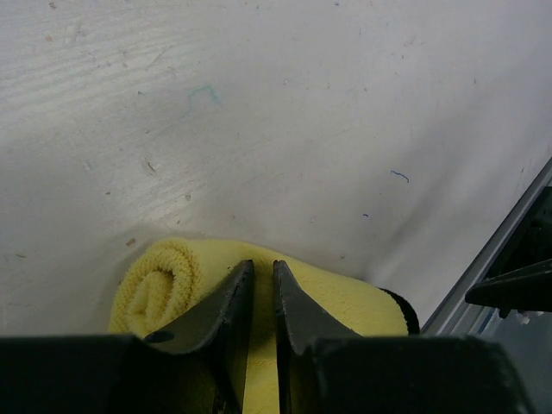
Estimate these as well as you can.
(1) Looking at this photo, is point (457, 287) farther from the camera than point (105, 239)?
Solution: Yep
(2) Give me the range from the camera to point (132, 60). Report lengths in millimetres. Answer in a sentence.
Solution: It's 118 mm away.
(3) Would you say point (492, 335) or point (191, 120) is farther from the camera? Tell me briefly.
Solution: Looks like point (492, 335).
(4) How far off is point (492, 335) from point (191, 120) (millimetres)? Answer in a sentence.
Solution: The distance is about 402 mm.
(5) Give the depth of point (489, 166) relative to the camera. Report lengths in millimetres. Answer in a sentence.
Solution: I'd say 331 mm.
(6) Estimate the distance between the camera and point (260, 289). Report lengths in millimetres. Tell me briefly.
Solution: Somewhere near 145 mm.
